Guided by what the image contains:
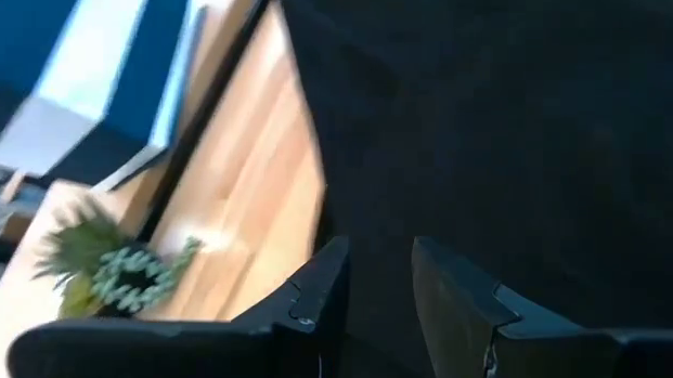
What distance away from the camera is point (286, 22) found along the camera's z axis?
1.439 feet

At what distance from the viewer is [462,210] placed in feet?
0.681

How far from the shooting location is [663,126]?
160 mm

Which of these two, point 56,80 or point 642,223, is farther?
point 56,80

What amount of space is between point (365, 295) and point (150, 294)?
269mm

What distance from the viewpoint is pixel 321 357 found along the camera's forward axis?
61 mm

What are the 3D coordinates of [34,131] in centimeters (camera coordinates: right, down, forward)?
(-36.7, -7.0, 42.3)

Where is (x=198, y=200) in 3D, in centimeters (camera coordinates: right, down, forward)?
(-16.6, 1.4, 42.4)

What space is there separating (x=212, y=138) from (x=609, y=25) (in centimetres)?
41.2

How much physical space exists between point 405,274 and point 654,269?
0.117 meters

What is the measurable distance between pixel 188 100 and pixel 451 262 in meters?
0.536

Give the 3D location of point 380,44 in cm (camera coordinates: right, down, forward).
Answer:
(3.9, -12.5, 30.5)

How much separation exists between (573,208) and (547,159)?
30 millimetres

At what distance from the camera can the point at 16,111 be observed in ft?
1.263

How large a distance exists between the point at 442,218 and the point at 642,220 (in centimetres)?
9.3

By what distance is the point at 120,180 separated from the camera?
1.831 feet

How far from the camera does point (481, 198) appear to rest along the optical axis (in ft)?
0.663

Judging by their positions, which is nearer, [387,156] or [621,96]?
[621,96]

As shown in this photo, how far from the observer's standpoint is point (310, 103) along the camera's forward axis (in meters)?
0.343

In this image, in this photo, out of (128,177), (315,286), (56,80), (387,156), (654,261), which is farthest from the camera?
(128,177)

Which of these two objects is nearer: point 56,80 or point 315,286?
point 315,286

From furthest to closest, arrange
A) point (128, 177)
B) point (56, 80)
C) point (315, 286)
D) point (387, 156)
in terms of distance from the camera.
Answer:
1. point (128, 177)
2. point (56, 80)
3. point (387, 156)
4. point (315, 286)

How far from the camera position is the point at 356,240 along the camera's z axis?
251 mm
